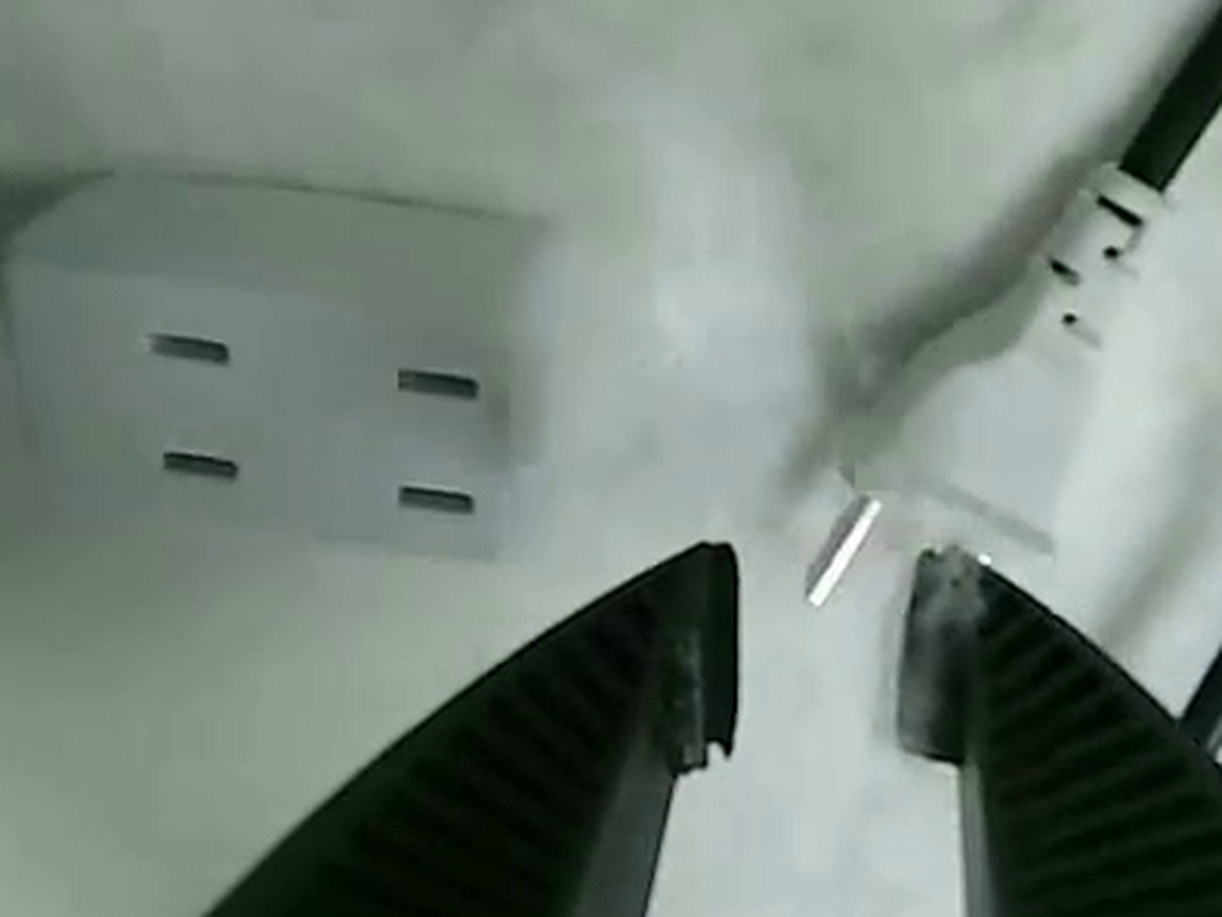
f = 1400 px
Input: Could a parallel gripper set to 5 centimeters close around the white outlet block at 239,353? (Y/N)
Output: Y
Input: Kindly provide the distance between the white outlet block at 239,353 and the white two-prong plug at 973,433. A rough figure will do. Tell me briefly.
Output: Somewhere around 7 centimeters.
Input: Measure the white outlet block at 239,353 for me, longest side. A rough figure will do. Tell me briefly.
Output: 5 centimeters or so.
